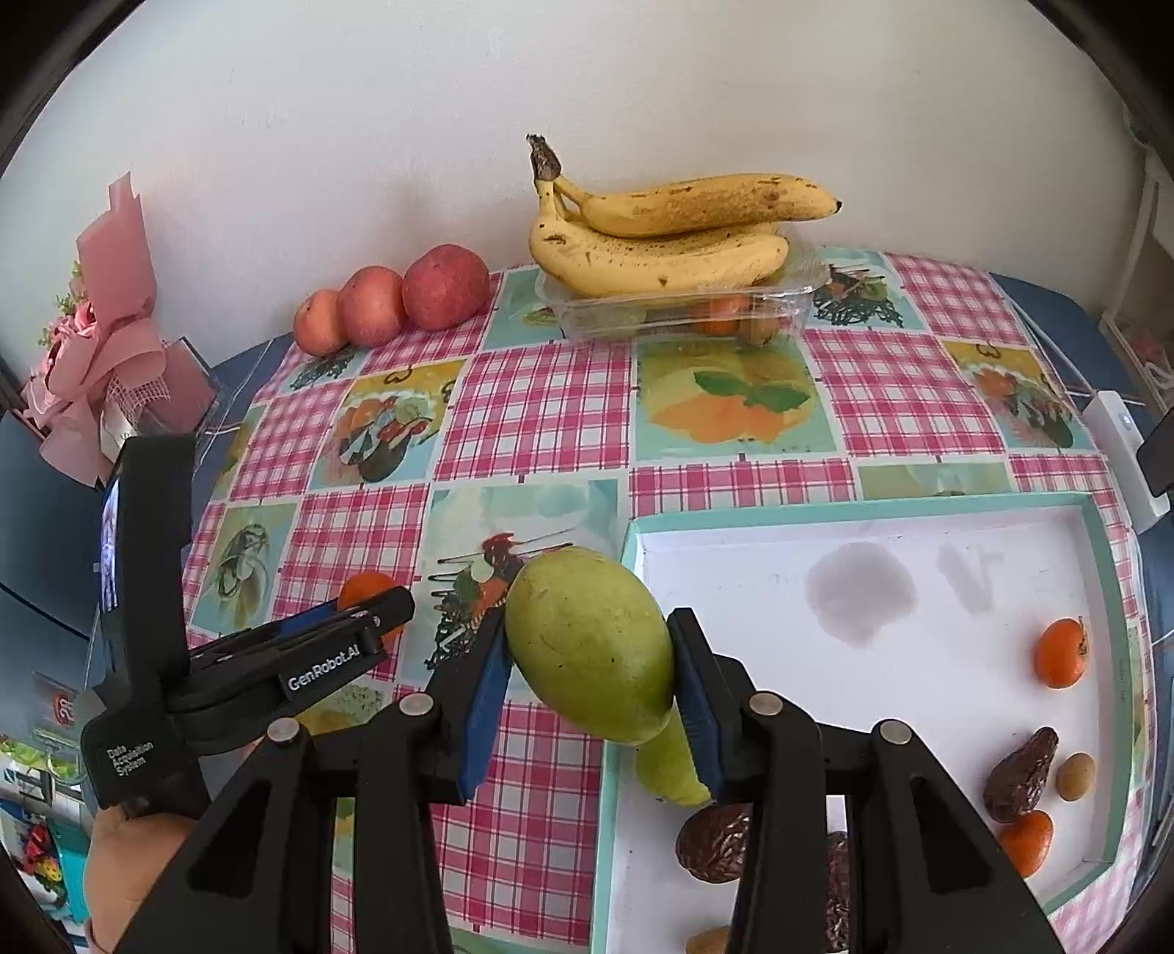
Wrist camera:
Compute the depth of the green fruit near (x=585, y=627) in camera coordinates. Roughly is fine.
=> 10 cm.
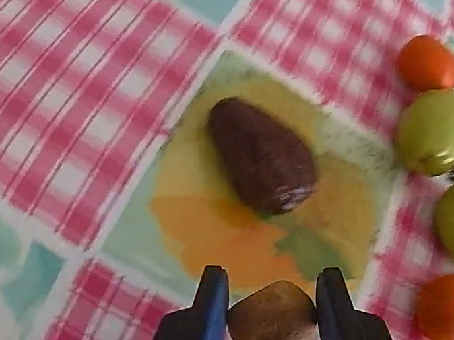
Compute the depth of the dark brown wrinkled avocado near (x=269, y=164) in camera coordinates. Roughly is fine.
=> 16 cm.
